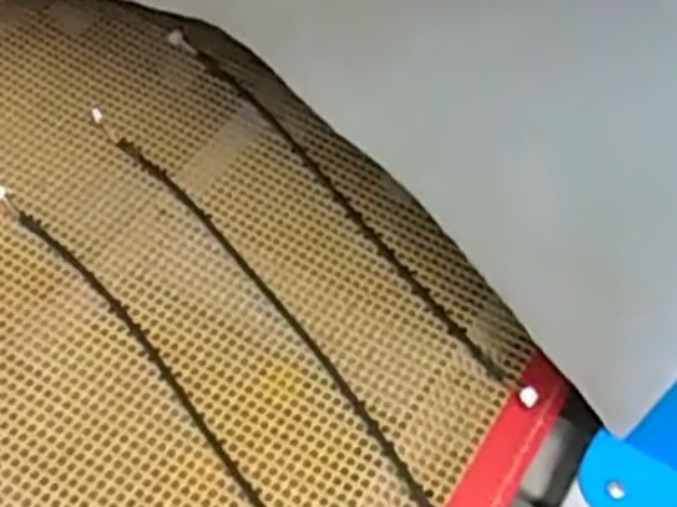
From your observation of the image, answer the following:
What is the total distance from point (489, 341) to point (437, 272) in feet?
0.154

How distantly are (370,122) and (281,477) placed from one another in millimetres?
158

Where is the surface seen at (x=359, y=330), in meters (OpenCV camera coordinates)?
(0.010, 0.035, 0.479)

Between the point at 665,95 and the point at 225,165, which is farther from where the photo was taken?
the point at 225,165

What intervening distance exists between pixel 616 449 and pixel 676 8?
7.76 inches

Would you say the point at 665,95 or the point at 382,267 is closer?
the point at 665,95

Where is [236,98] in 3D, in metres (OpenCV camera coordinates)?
(-0.054, -0.082, 0.563)

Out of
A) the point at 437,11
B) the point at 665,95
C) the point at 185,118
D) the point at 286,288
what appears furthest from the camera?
the point at 185,118

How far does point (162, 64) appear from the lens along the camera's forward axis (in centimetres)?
57.2

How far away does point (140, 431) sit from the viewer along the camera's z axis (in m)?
0.440

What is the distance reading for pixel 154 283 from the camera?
1.591ft

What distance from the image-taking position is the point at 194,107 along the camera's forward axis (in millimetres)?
554

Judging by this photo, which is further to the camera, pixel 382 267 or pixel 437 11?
pixel 382 267

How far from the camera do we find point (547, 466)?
0.453 metres

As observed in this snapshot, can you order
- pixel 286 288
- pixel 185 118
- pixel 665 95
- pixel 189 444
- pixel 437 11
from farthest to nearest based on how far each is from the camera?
1. pixel 185 118
2. pixel 286 288
3. pixel 189 444
4. pixel 437 11
5. pixel 665 95

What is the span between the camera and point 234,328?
47.1 centimetres

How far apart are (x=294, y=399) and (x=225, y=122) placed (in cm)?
16.8

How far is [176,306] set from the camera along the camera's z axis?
47.8 centimetres

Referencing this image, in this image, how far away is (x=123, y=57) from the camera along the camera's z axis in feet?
1.881

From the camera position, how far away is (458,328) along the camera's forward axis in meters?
0.483

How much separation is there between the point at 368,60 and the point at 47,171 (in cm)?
17.9

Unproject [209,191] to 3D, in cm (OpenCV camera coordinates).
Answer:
(-6.5, -3.1, 52.7)

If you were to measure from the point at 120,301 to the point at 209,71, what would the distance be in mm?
154
